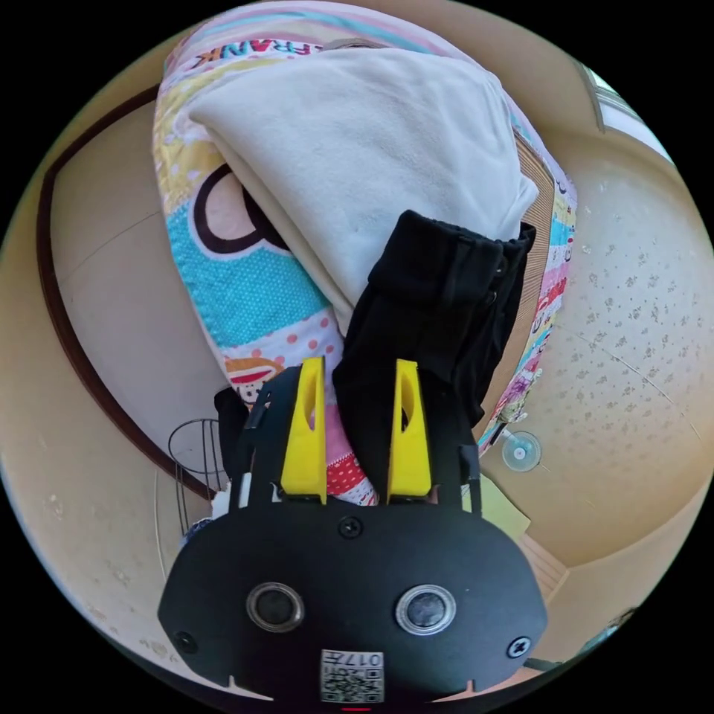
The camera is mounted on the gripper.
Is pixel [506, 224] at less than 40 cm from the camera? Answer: yes
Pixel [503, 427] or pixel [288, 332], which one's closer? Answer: pixel [288, 332]
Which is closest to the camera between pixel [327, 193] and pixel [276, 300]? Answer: pixel [327, 193]
